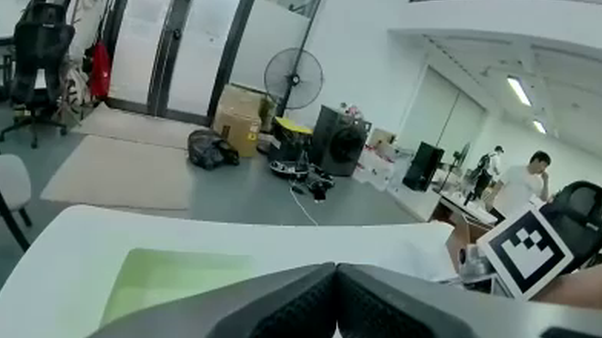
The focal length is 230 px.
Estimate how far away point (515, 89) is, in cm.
321.7
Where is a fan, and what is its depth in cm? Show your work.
Pixel: (292, 72)
Endpoints: (294, 48), (294, 108)
Size in pixels = 108 - 48 = 60 px
Real size ≈ 78.6 cm
Depth = focal length × real size / size in pixels = 230 × 78.6 / 60 = 301.3 cm
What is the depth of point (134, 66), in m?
2.29
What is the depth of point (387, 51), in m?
3.68
